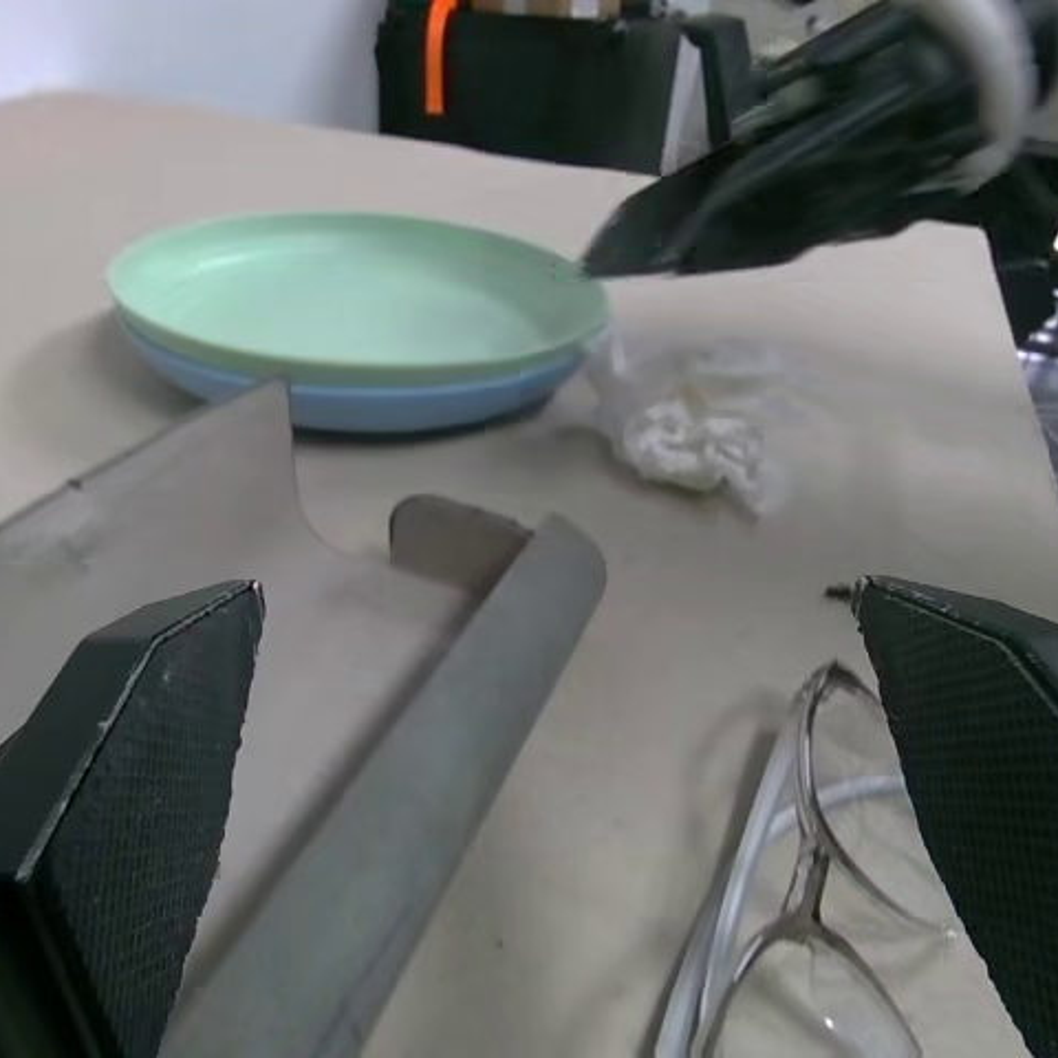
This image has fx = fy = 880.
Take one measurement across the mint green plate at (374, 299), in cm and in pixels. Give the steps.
Physical span ≈ 18.1 cm
Edge pixels: (117, 299), (605, 299)
Span in pixels = 605 − 117 = 488 px
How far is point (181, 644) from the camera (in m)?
0.079
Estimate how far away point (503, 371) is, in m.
0.292
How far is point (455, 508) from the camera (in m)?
0.217
